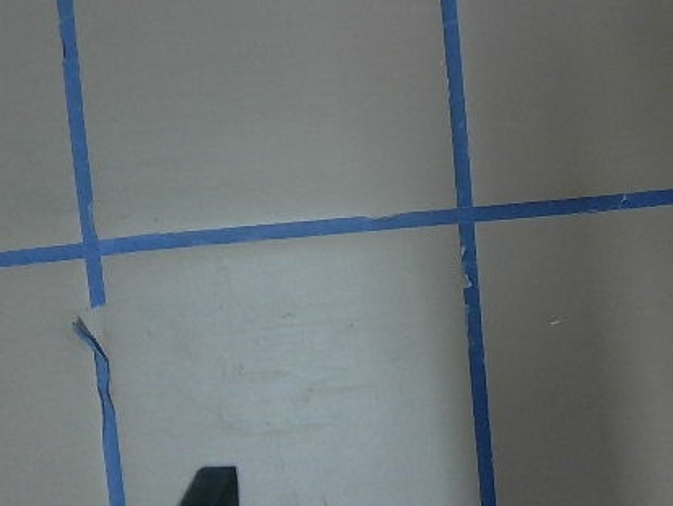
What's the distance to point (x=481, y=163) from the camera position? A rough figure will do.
Roughly 0.47 meters.
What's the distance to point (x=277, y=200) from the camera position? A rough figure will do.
Roughly 0.48 meters.
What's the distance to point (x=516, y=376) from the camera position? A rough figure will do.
Roughly 0.48 meters.
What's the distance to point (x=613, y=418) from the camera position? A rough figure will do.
Roughly 0.48 meters.
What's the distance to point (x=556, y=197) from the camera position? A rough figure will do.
Roughly 0.47 meters.
